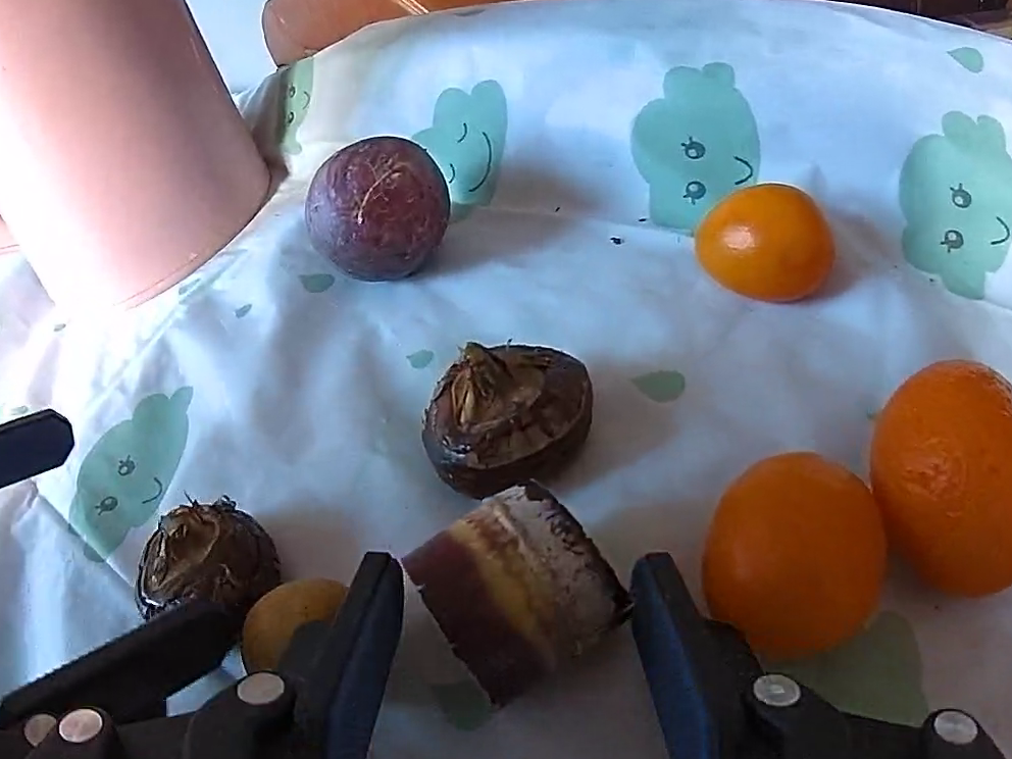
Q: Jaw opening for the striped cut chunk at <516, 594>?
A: 3.0 centimetres.
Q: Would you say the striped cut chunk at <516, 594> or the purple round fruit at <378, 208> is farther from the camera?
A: The purple round fruit.
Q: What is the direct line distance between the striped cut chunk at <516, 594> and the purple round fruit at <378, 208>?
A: 13.1 centimetres.
